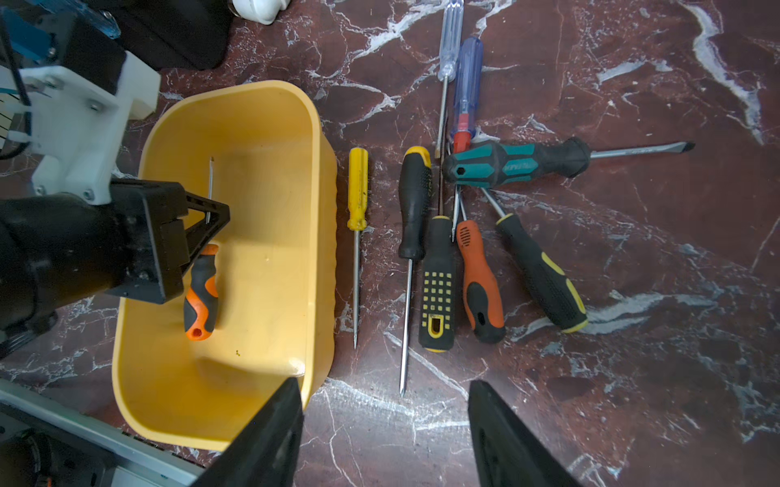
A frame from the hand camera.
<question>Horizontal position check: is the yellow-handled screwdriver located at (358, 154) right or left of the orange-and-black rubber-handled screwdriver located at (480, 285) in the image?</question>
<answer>left</answer>
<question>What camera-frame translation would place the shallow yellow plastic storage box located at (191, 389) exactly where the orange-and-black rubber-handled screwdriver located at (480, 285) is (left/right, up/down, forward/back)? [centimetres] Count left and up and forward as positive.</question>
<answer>(-22.8, 8.6, -3.2)</answer>
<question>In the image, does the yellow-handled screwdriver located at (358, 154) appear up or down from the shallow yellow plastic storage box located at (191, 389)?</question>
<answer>up</answer>
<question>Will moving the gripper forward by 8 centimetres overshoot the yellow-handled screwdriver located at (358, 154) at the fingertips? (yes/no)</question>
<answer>no</answer>
